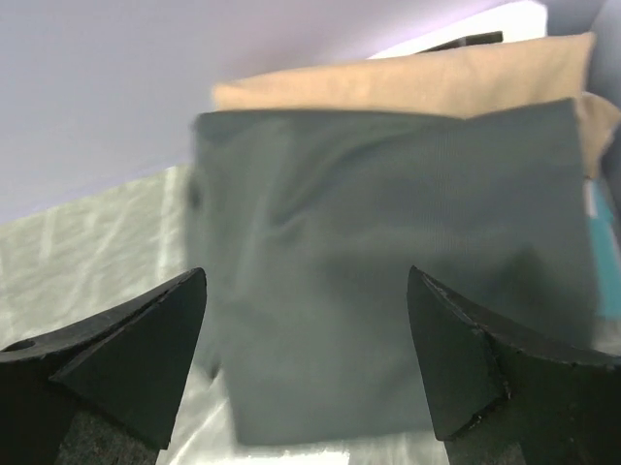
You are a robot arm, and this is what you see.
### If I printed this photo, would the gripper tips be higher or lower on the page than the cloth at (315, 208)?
lower

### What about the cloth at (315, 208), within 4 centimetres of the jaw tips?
no

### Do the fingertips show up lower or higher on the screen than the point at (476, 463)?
higher

